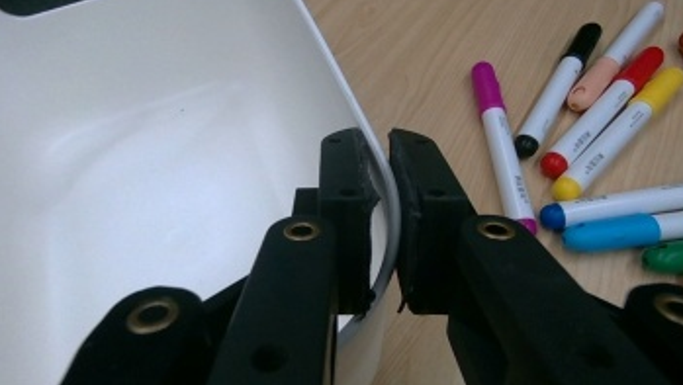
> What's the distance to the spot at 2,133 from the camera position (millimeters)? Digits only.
262
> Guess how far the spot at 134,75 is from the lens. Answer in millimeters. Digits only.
280
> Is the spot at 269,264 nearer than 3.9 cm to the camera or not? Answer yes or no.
no
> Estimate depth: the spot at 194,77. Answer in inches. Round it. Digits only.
11
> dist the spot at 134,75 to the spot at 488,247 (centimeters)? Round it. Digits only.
28
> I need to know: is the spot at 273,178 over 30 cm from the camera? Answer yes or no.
no
